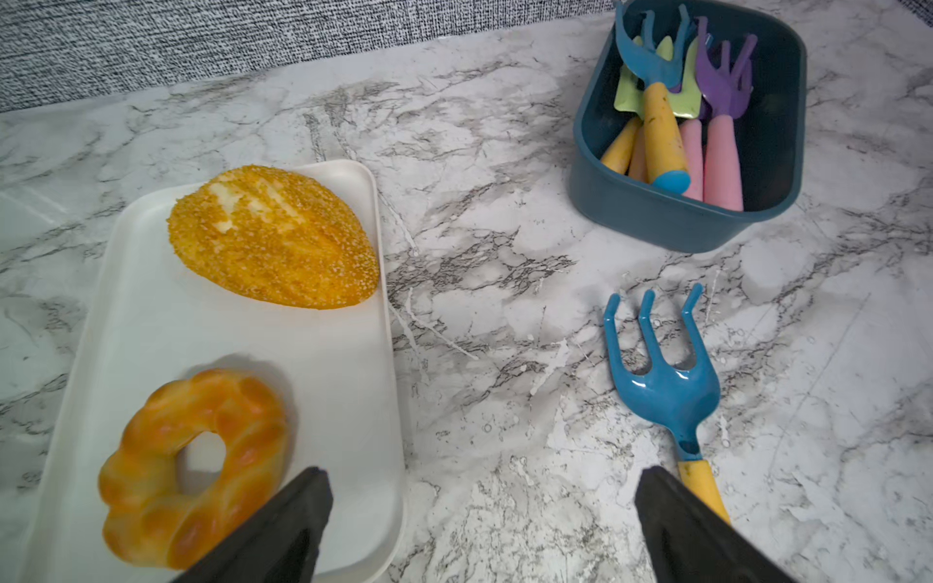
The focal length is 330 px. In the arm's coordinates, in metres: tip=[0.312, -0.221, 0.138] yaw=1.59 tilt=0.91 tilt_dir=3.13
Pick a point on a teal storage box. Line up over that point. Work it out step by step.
Teal storage box: at (649, 213)
Going straight down, the gripper lands at: (471, 469)
Gap right in the image ≈ 0.131 m
Gap up in the image ≈ 0.159 m
Image right, in the arm's axes = (cos(yaw), sin(yaw)) = (cos(1.59), sin(1.59)) = (-0.019, 1.000)
Image up, in the arm's axes = (-sin(yaw), cos(yaw)) = (-1.000, -0.019)
Move = gap right × image right + gap up × image up = 0.131 × (-0.019, 1.000) + 0.159 × (-1.000, -0.019) = (-0.161, 0.128) m
New position = tip + move = (0.312, -0.221) + (-0.161, 0.128) = (0.151, -0.093) m
Length of the move = √((-0.161)² + 0.128²) = 0.206 m
Lined up to begin with (within 0.02 m)? 0.206 ≥ 0.02, so no
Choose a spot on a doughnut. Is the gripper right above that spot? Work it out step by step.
Doughnut: at (163, 527)
Going straight down, the gripper lands at: (471, 469)
Gap right in the image ≈ -0.169 m
Gap up in the image ≈ -0.025 m
Image right, in the arm's axes = (cos(yaw), sin(yaw)) = (cos(1.59), sin(1.59)) = (-0.019, 1.000)
Image up, in the arm's axes = (-sin(yaw), cos(yaw)) = (-1.000, -0.019)
Move = gap right × image right + gap up × image up = -0.169 × (-0.019, 1.000) + (-0.025) × (-1.000, -0.019) = (0.028, -0.169) m
New position = tip + move = (0.312, -0.221) + (0.028, -0.169) = (0.340, -0.390) m
Length of the move = √(0.028² + (-0.169)²) = 0.171 m
Lined up (within 0.02 m)? 0.171 ≥ 0.02, so no
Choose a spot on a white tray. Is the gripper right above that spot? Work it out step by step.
White tray: at (166, 326)
Going straight down, the gripper lands at: (471, 469)
Gap right in the image ≈ -0.231 m
Gap up in the image ≈ 0.092 m
Image right, in the arm's axes = (cos(yaw), sin(yaw)) = (cos(1.59), sin(1.59)) = (-0.019, 1.000)
Image up, in the arm's axes = (-sin(yaw), cos(yaw)) = (-1.000, -0.019)
Move = gap right × image right + gap up × image up = -0.231 × (-0.019, 1.000) + 0.092 × (-1.000, -0.019) = (-0.088, -0.233) m
New position = tip + move = (0.312, -0.221) + (-0.088, -0.233) = (0.224, -0.454) m
Length of the move = √((-0.088)² + (-0.233)²) = 0.249 m
Lined up (within 0.02 m)? 0.249 ≥ 0.02, so no
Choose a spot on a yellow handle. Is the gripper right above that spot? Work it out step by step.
Yellow handle: at (698, 478)
Going straight down, the gripper lands at: (471, 469)
Gap right in the image ≈ 0.136 m
Gap up in the image ≈ -0.006 m
Image right, in the arm's axes = (cos(yaw), sin(yaw)) = (cos(1.59), sin(1.59)) = (-0.019, 1.000)
Image up, in the arm's axes = (-sin(yaw), cos(yaw)) = (-1.000, -0.019)
Move = gap right × image right + gap up × image up = 0.136 × (-0.019, 1.000) + (-0.006) × (-1.000, -0.019) = (0.003, 0.136) m
New position = tip + move = (0.312, -0.221) + (0.003, 0.136) = (0.315, -0.085) m
Length of the move = √(0.003² + 0.136²) = 0.136 m
Lined up (within 0.02 m)? 0.136 ≥ 0.02, so no
